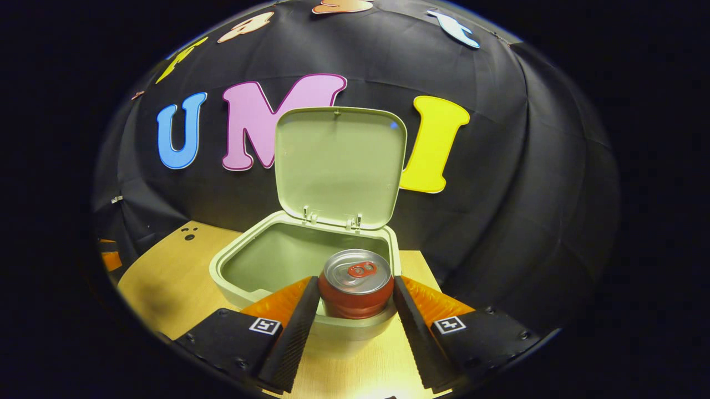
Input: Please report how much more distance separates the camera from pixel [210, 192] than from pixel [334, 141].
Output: 24.3 cm
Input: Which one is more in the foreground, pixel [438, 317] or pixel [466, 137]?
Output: Pixel [438, 317]
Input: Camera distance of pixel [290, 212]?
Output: 29.7 cm
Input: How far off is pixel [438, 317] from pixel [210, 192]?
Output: 70.1 cm
